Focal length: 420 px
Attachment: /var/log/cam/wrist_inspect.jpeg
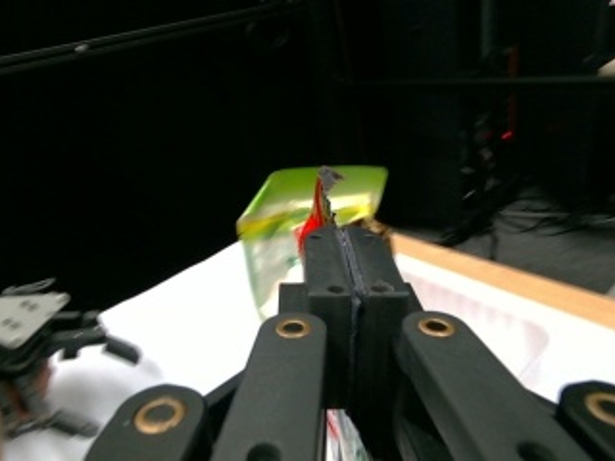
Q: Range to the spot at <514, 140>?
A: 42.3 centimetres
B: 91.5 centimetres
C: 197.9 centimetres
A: C
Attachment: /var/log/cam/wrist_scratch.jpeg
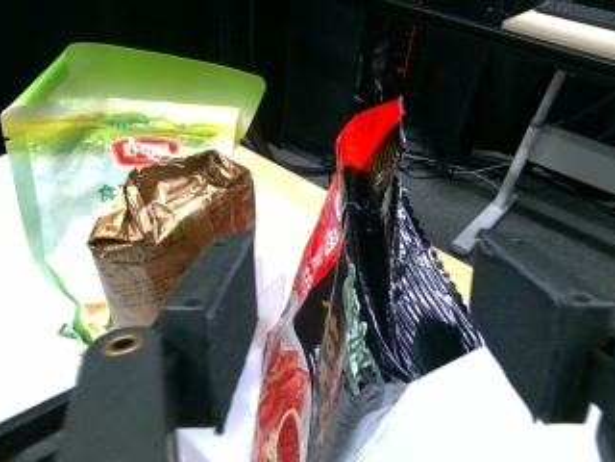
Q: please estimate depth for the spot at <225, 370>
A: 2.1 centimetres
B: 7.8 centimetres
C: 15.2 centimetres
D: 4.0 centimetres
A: B
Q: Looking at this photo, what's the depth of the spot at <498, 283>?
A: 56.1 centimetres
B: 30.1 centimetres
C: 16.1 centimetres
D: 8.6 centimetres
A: D
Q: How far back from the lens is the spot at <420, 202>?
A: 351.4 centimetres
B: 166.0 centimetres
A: B
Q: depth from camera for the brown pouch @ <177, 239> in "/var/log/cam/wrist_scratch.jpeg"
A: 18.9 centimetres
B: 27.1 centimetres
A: A
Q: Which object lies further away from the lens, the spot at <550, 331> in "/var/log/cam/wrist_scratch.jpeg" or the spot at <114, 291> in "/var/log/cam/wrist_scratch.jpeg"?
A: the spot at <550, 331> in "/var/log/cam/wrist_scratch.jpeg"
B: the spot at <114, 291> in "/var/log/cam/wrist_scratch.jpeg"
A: B
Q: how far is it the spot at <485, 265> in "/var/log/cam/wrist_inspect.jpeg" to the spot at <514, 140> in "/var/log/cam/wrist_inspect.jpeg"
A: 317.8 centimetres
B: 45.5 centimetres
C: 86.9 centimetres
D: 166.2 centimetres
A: D
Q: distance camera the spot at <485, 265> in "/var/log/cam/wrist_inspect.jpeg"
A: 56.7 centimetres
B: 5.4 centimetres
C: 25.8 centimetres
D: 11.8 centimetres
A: A
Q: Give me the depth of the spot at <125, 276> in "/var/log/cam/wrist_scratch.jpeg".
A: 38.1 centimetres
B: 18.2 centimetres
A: B
